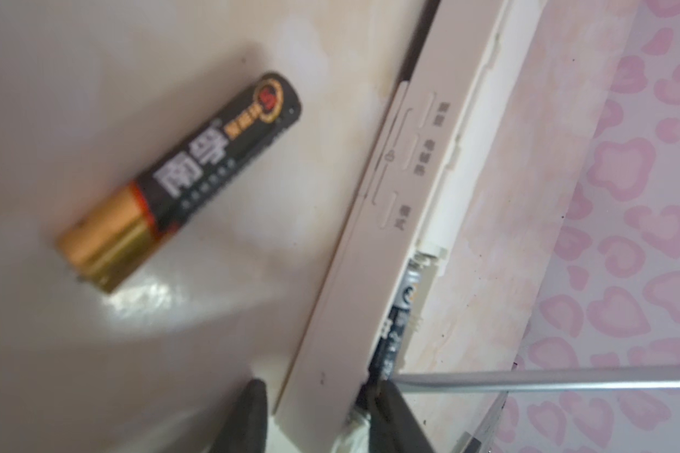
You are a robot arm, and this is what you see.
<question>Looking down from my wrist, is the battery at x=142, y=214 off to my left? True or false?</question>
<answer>True.</answer>
